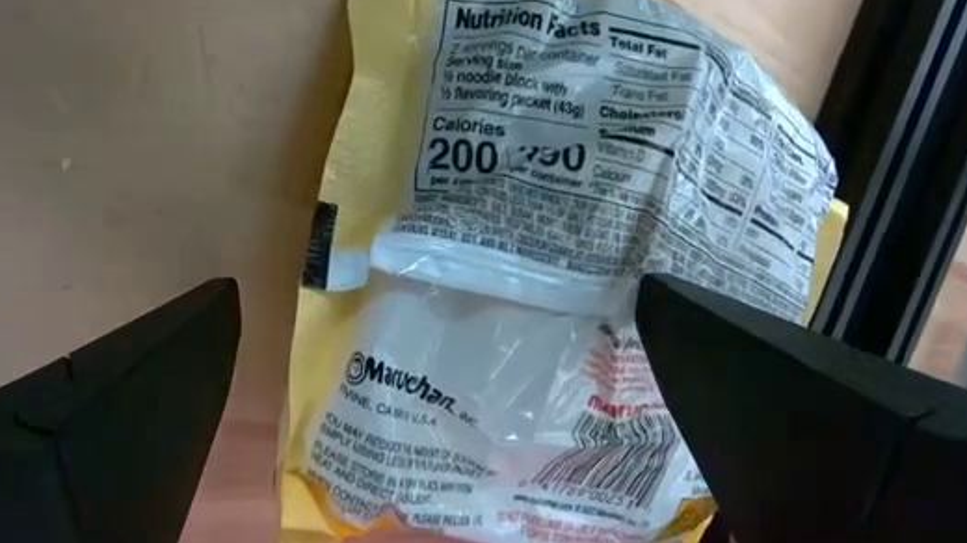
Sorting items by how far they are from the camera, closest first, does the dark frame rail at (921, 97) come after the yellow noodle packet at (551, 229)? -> yes
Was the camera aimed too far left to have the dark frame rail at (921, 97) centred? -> yes
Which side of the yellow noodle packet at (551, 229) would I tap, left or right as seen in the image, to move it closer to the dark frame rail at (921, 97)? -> left
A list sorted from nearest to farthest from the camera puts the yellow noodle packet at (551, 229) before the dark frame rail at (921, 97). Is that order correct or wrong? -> correct
